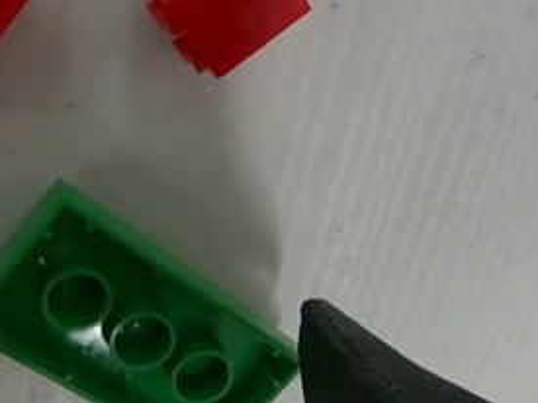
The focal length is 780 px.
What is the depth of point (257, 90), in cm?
14.6
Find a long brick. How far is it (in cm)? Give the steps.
Position in the image: (120, 315)
Opposite edges: (86, 398), (181, 262)
Size in the image = √((181 − 86)² + (398 − 262)²) = 166 px
Actual size ≈ 3.2 cm
Distance from the camera = focal length × actual size ÷ size in the image = 780 × 3.2 ÷ 166 = 15.0 cm
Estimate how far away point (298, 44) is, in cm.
14.3
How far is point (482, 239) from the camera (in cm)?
17.1
